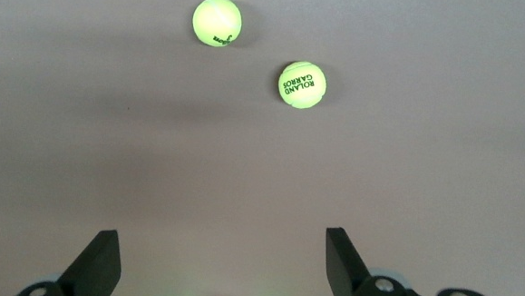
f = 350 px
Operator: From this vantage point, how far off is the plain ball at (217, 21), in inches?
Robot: I'd estimate 18.3in.
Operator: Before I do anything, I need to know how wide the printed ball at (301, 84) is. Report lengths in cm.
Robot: 6.9cm, roughly.
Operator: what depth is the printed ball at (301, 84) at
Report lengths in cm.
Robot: Looks like 48.5cm.
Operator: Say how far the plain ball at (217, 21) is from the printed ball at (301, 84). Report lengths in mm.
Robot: About 143mm.
